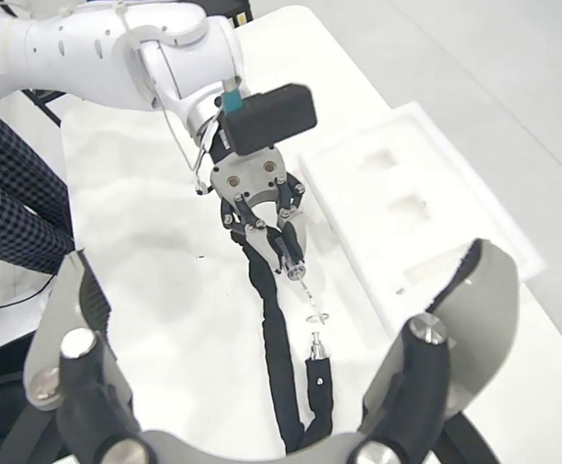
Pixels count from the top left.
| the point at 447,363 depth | 7.6 cm |
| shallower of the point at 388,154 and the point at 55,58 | the point at 55,58 |
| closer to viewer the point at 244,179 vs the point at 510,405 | the point at 244,179 |
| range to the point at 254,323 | 47.6 cm |
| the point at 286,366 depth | 43.0 cm |
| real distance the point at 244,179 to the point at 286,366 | 24.8 cm |
